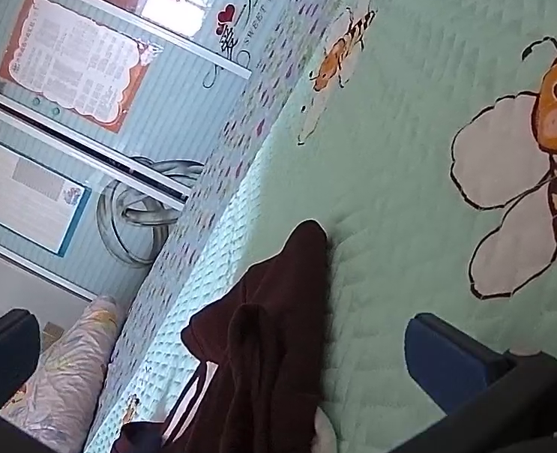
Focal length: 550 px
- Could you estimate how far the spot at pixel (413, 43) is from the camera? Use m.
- Approximately 0.325 metres.
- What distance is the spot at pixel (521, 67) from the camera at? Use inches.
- That's 7.6 inches.
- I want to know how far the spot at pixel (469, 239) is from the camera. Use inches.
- It's about 7.4 inches away.
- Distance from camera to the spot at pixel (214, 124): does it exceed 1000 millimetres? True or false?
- true
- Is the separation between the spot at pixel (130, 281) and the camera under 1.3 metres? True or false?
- false
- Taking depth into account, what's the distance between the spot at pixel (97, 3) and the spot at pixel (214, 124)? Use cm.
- Best guess: 73.3 centimetres.
